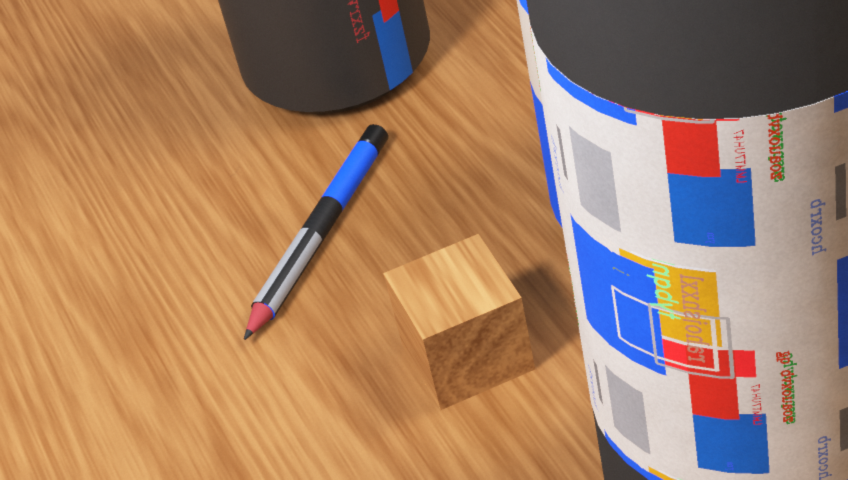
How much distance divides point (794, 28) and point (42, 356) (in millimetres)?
284

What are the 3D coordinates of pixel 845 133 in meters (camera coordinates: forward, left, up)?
(0.317, -0.074, 0.019)

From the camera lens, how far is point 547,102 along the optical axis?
0.343 meters

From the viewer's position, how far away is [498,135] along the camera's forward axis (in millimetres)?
550

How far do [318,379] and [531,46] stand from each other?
10.8 centimetres

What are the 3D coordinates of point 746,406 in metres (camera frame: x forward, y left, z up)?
(0.363, -0.065, -0.034)

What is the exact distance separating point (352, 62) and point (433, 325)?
123 millimetres

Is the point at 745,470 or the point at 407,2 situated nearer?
the point at 745,470

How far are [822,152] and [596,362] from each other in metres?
0.087

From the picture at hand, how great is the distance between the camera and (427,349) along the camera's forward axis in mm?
458

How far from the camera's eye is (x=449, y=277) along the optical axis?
1.541 feet

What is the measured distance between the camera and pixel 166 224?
0.547m

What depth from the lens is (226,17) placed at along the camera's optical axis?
0.559 meters

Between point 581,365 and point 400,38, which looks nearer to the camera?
point 581,365

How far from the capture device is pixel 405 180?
54.2 centimetres

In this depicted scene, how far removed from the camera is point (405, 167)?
1.794ft

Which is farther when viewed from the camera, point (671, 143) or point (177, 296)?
point (177, 296)
